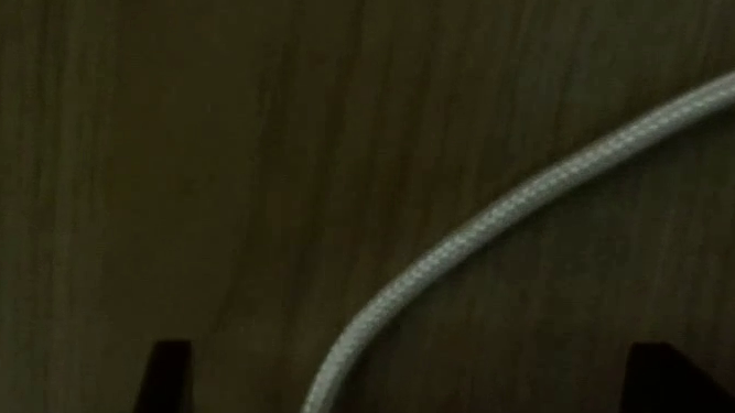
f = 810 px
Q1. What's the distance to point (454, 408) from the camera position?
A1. 19 cm

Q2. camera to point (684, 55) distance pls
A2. 17 cm

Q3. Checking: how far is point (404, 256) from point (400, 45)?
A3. 4 cm

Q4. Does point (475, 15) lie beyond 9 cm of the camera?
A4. yes

